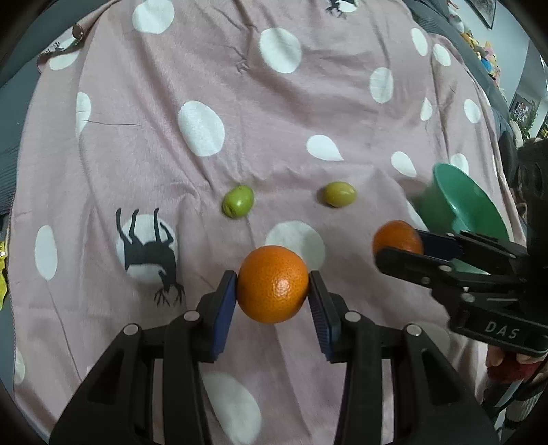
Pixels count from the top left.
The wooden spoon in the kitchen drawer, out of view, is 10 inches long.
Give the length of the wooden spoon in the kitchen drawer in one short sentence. The wooden spoon is 10 inches long.
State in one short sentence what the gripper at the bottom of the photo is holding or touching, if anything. The gripper is holding a round orange fruit.
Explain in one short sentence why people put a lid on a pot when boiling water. A lid traps heat, so the water boils faster.
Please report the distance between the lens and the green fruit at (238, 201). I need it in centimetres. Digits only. 23.4
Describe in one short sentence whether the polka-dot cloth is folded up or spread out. The polka-dot cloth is spread out, with some wrinkles.
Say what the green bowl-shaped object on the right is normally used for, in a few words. Holding food or other items
